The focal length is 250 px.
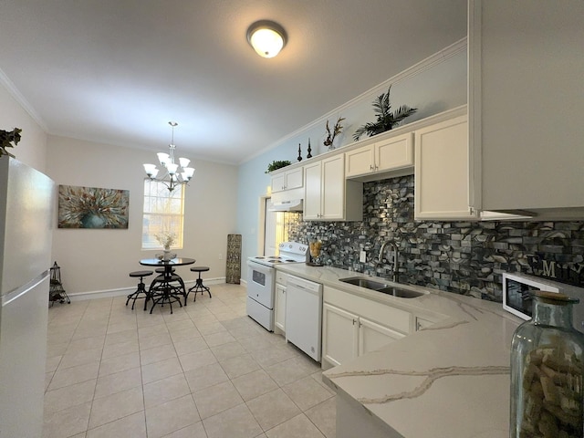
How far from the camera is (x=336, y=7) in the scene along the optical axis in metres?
1.75

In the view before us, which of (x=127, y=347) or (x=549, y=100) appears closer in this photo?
(x=549, y=100)

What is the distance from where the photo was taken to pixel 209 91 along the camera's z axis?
113 inches

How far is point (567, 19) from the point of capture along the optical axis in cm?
57

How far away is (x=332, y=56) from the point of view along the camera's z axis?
2246 mm

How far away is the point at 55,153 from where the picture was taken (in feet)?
14.0

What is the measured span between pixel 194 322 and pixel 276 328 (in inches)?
50.2

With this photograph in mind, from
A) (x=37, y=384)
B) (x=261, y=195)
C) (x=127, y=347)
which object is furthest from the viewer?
(x=261, y=195)

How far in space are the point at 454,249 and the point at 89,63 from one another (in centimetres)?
379

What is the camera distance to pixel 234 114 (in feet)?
11.3

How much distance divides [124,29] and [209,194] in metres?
3.96

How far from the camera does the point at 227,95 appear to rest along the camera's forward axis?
2.94 meters

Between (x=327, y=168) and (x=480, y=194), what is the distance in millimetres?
2277

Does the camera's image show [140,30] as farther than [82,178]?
No

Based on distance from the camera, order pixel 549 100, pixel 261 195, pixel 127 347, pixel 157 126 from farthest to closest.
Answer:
pixel 261 195
pixel 157 126
pixel 127 347
pixel 549 100

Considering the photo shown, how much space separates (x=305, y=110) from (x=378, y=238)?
6.38 feet

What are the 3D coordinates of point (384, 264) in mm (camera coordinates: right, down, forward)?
(980, 478, 2604)

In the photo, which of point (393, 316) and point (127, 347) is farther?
point (127, 347)

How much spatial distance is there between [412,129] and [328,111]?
1543 mm

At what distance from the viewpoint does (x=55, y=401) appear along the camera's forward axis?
1963 millimetres

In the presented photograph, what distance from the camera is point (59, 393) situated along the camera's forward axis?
2.05m

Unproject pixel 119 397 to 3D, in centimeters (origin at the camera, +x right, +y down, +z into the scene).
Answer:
(-142, 147, 203)

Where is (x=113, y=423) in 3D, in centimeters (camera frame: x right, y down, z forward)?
(-127, 146, 175)
